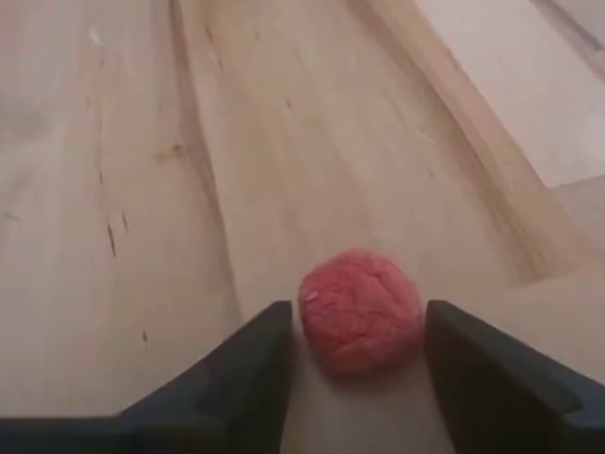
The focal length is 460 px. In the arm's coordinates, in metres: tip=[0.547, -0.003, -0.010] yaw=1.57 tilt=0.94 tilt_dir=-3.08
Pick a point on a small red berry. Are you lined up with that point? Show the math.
Small red berry: at (340, 335)
Where the gripper would land if lowered straight down: (366, 314)
Error right in the picture ≈ -0.006 m
Error up in the picture ≈ -0.010 m
Picture right, in the arm's axes = (cos(yaw), sin(yaw)) = (cos(1.57), sin(1.57)) = (0.001, 1.000)
Picture up, in the arm's axes = (-sin(yaw), cos(yaw)) = (-1.000, 0.001)
Move = error right × picture right + error up × picture up = -0.006 × (0.001, 1.000) + (-0.010) × (-1.000, 0.001) = (0.010, -0.006) m
Goal = tip + move = (0.547, -0.003) + (0.010, -0.006) = (0.557, -0.009) m
Distance to move = √(0.010² + (-0.006)²) = 0.012 m
Lined up (within 0.02 m)? 0.012 < 0.02, so yes
